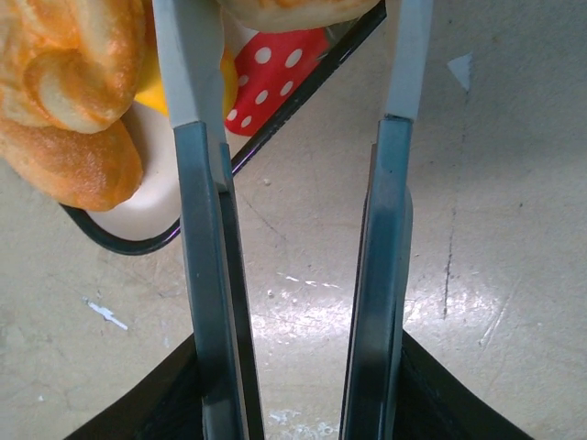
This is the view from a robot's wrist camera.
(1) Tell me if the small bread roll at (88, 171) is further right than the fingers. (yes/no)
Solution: No.
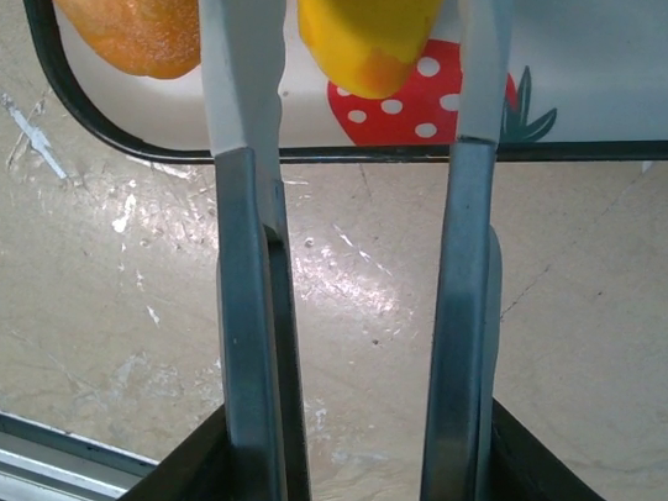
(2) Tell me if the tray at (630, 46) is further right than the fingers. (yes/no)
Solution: Yes.
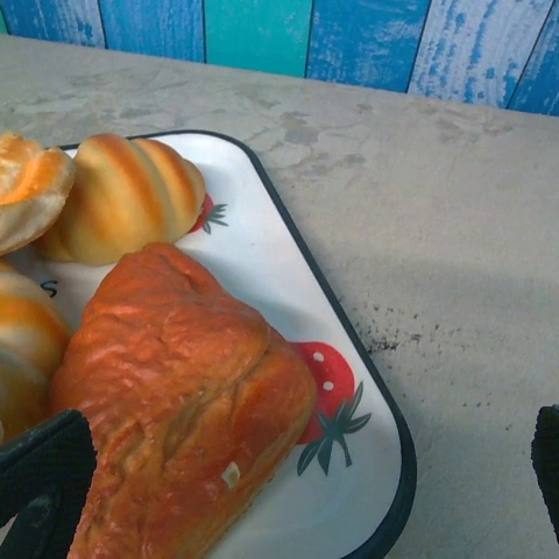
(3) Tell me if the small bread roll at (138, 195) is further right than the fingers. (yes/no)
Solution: No.
